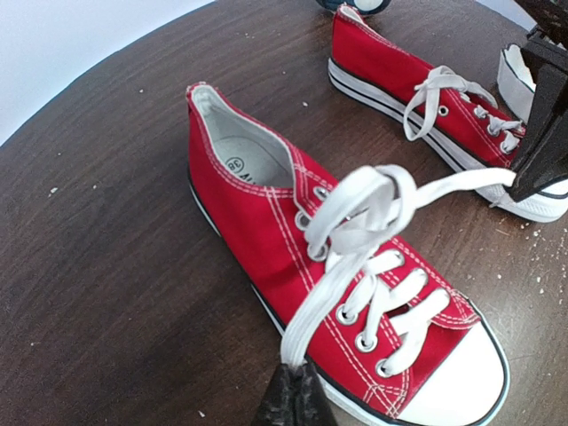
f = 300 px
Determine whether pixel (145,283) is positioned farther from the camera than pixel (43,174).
No

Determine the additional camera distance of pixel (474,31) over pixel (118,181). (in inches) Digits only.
4.5

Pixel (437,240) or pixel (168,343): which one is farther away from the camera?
pixel (437,240)

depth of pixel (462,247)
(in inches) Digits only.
7.5

